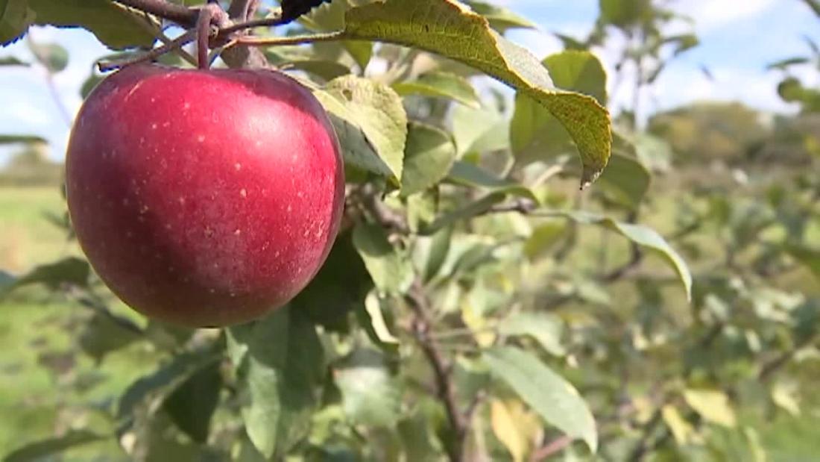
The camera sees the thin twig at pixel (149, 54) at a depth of 16.9 inches.
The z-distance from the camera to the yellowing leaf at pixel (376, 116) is 18.2 inches.
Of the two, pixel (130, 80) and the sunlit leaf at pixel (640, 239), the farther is the sunlit leaf at pixel (640, 239).
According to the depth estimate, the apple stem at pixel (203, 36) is 16.3 inches from the camera.
